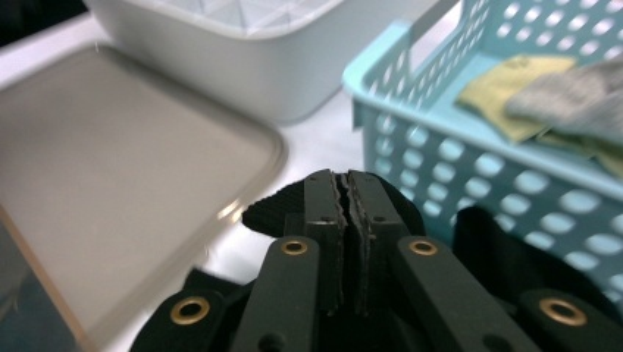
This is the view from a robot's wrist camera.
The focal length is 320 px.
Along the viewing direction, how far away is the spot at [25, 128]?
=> approx. 28.4cm
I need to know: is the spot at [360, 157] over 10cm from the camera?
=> yes
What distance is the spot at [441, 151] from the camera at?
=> approx. 13.2cm
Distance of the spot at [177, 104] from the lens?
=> approx. 28.1cm
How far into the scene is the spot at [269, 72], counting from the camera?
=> approx. 20.8cm
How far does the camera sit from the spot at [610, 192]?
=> approx. 9.6cm
